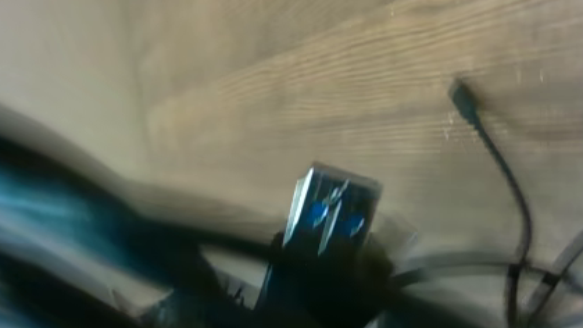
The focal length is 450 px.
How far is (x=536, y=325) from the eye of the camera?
267 millimetres

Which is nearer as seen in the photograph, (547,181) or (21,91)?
(547,181)

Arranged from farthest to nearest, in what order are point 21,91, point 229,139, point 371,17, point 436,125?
point 21,91, point 229,139, point 371,17, point 436,125

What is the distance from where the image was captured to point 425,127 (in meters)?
0.31

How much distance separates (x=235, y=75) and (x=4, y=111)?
0.49 m

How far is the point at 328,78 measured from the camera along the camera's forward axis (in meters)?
0.39

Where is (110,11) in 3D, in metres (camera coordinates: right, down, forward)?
(-0.350, -0.295, 0.862)

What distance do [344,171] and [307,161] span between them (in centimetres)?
5.5

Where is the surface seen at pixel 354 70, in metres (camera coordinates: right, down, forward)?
(0.051, -0.075, 0.356)

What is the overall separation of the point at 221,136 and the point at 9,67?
0.46 metres

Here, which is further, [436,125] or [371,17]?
[371,17]

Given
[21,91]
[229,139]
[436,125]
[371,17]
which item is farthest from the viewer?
[21,91]

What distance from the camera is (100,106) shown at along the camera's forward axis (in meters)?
0.85

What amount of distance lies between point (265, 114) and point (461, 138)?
0.812 ft

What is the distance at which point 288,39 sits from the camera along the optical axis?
42.6cm

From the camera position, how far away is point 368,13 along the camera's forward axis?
331mm

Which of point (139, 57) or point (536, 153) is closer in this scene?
point (536, 153)

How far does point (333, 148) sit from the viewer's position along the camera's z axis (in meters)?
0.40

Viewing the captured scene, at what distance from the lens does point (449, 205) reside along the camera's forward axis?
303 millimetres

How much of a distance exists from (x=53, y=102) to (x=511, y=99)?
2.595ft

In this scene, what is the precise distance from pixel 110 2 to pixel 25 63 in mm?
193

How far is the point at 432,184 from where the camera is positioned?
0.31 metres

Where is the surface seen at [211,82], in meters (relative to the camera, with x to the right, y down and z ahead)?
(-0.104, -0.107, 0.589)
